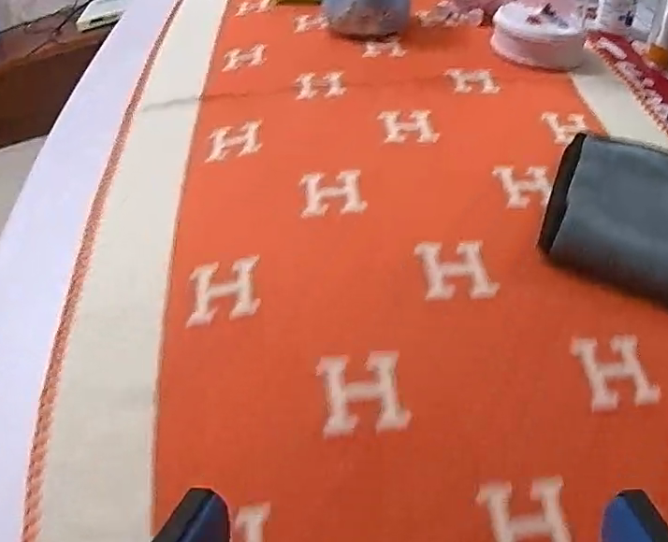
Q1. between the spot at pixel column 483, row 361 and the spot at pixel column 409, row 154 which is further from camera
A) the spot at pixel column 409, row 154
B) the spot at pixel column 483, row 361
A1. A

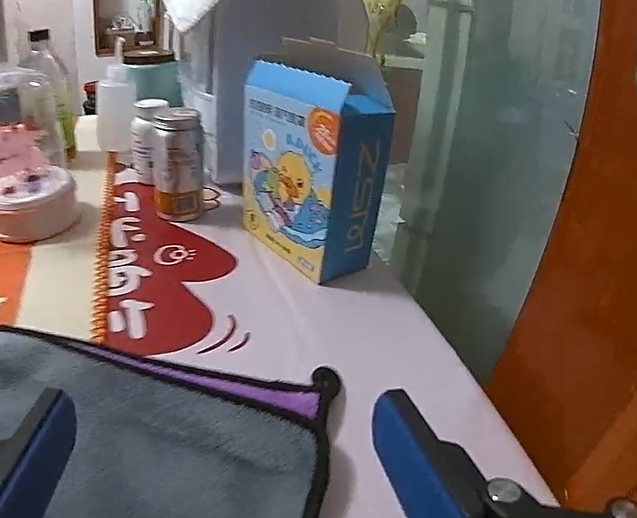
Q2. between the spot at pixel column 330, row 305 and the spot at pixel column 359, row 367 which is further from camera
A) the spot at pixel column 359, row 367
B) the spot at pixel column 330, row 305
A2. B

